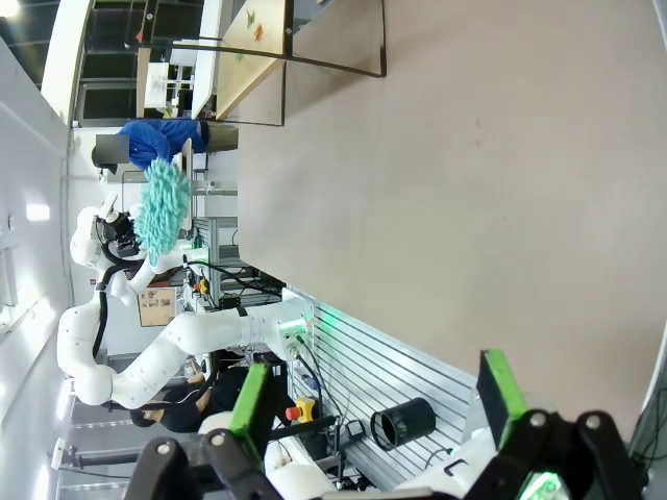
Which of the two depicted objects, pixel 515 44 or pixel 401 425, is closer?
pixel 515 44

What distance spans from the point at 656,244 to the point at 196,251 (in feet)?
8.543

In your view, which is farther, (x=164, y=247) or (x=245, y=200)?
(x=245, y=200)

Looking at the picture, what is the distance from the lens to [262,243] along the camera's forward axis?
1022 millimetres

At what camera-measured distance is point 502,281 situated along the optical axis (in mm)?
370

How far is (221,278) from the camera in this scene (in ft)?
8.252

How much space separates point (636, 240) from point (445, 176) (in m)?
0.240

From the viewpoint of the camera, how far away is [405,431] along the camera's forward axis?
2.073 feet

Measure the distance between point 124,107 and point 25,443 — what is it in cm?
476.9

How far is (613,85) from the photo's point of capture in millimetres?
232

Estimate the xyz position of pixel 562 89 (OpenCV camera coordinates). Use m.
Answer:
(0.218, -0.159, 0.279)

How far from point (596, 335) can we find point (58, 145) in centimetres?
576.6

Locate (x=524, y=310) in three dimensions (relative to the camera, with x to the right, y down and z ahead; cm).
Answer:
(20.0, 5.1, 34.7)

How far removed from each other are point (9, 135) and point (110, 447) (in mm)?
3789

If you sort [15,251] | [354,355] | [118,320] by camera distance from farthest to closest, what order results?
[118,320] → [15,251] → [354,355]

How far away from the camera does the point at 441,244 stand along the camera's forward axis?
45.0 centimetres

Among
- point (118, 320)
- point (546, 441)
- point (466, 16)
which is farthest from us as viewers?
point (118, 320)

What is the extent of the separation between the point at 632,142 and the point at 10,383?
428.1 cm

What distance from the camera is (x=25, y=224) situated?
3.245m

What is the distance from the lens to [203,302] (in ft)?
8.709

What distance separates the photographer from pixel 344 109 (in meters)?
0.609

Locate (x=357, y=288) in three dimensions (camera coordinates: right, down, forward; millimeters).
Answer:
(51, 45, 623)

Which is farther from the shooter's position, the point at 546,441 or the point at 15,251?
the point at 15,251
